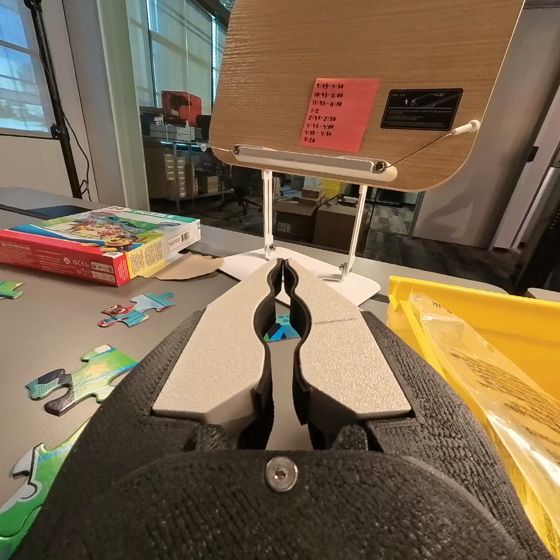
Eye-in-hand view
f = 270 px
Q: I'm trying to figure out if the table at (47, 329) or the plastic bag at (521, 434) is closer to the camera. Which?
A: plastic bag
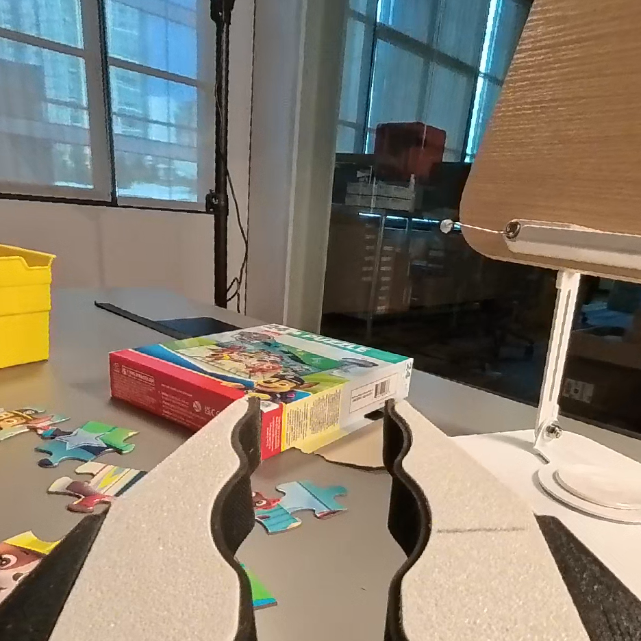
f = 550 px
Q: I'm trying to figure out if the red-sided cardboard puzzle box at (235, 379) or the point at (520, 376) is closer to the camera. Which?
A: red-sided cardboard puzzle box at (235, 379)
